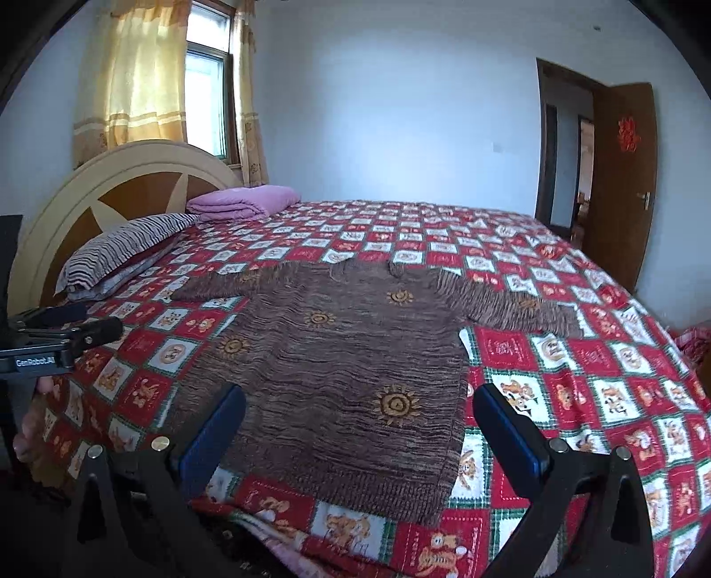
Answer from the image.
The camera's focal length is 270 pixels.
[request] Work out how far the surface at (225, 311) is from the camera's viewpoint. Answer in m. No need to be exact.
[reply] 0.50 m
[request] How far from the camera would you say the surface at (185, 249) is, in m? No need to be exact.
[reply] 0.89 m
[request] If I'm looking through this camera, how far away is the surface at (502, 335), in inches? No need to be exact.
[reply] 16 in
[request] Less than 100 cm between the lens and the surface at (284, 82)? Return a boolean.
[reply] False
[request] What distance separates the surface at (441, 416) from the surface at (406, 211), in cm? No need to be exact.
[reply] 115 cm
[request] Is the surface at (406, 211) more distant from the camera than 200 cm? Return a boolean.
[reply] False
